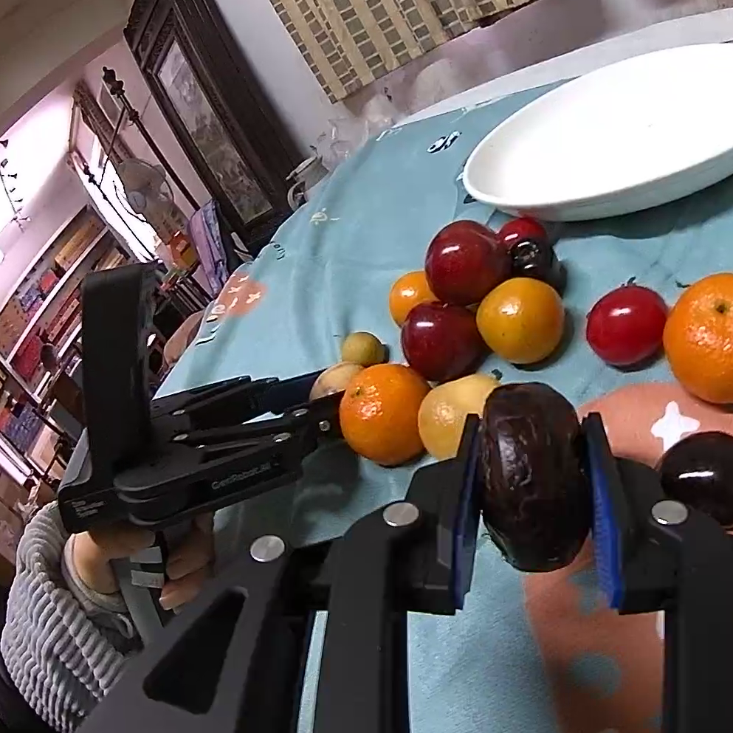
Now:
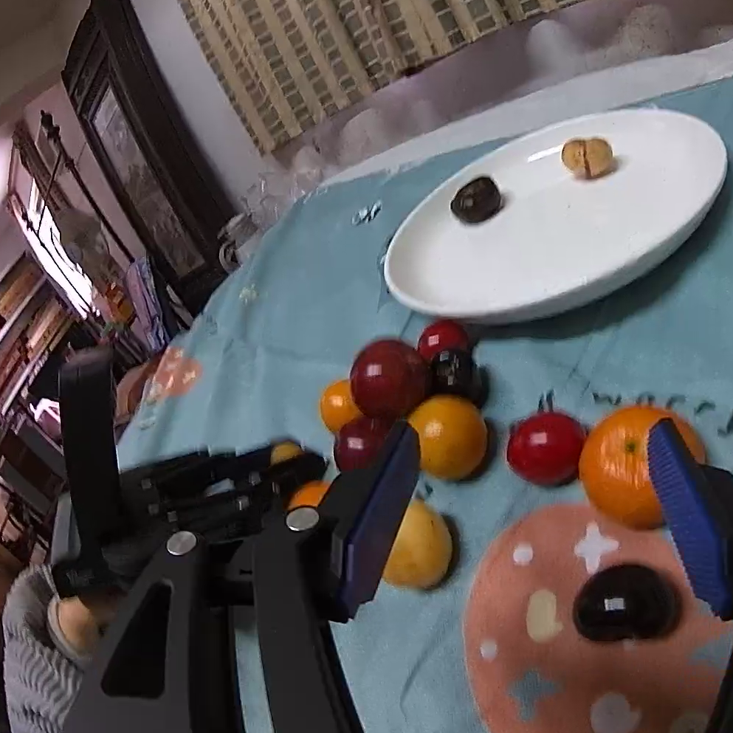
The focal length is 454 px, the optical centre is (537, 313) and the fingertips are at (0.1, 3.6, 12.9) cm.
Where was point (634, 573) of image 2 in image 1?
[721, 441]
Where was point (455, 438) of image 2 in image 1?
[532, 315]
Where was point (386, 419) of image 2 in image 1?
[460, 301]
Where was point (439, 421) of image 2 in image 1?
[516, 297]
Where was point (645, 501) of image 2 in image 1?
out of view
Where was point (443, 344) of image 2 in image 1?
[522, 237]
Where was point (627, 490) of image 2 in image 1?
[717, 352]
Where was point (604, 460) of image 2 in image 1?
[692, 324]
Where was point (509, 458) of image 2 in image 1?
[588, 336]
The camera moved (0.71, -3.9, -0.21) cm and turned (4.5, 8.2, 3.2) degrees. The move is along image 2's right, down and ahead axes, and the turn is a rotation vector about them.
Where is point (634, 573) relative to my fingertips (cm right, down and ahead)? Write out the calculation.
Match in image 1: (721, 441)
Lens distortion: too large to triangulate
Estimated depth ≈ 12.1 cm
Right of the camera ≈ 3.0 cm
Down from the camera ≈ 8.0 cm
Offset = (right, down, depth) - fingertips = (3.0, 8.0, 12.1) - (0.1, 3.6, 12.9) = (2.9, 4.4, -0.8) cm
Between the fingers? no
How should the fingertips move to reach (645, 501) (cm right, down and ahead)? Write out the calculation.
Match in image 1: out of view, so can't triangulate
Estimated depth ≈ 13.7 cm
Right of the camera ≈ 3.6 cm
Down from the camera ≈ 6.2 cm
Offset = (right, down, depth) - fingertips = (3.6, 6.2, 13.7) - (0.1, 3.6, 12.9) = (3.5, 2.6, 0.8) cm
Between the fingers? no
